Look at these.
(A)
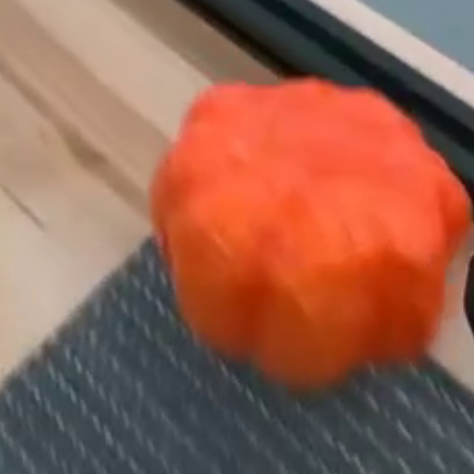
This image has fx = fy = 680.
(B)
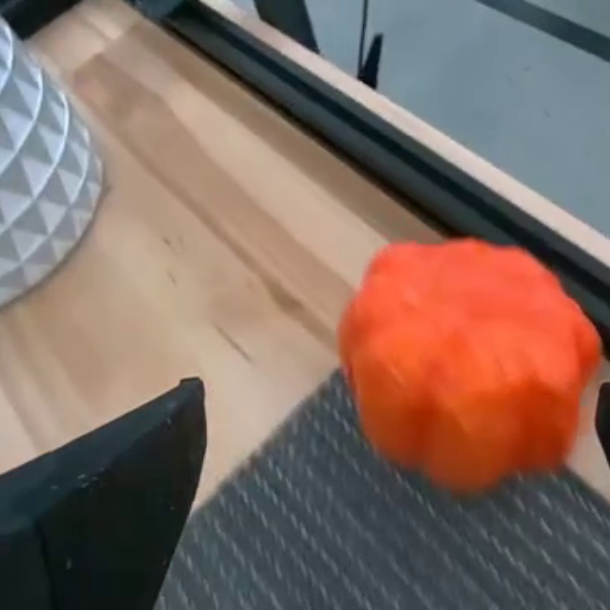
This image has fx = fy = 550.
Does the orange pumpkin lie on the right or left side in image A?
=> right
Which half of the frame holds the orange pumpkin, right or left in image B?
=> right
